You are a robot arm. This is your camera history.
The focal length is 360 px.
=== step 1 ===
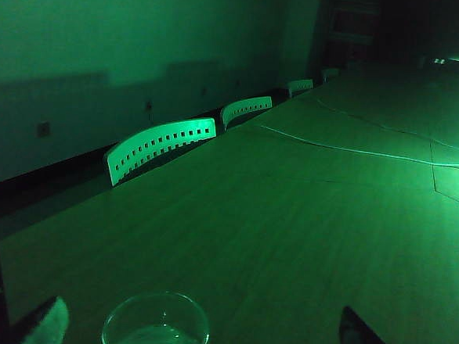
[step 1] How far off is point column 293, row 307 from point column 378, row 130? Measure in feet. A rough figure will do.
Approximately 4 ft
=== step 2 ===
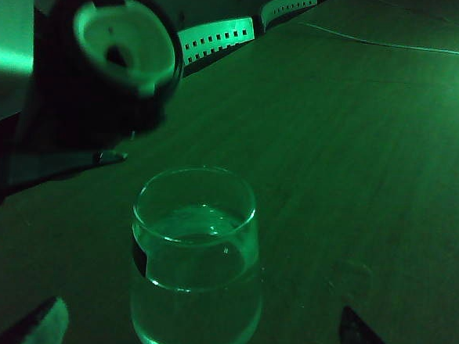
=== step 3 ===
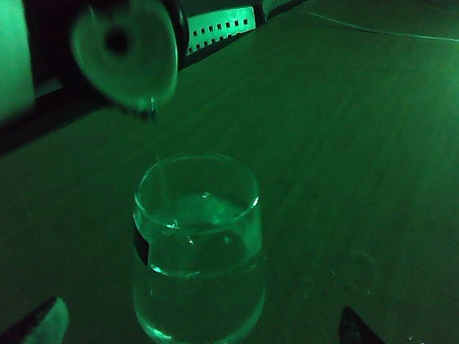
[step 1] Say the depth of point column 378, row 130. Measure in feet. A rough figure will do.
Approximately 5 ft
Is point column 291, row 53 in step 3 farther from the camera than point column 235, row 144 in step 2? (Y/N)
Y
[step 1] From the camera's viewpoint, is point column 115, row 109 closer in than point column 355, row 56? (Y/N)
Y
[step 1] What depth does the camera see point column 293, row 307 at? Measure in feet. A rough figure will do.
Approximately 2 ft
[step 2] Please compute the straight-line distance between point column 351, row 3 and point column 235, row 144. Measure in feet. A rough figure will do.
Approximately 4 ft
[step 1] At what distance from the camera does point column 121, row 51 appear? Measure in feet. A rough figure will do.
Approximately 9 ft
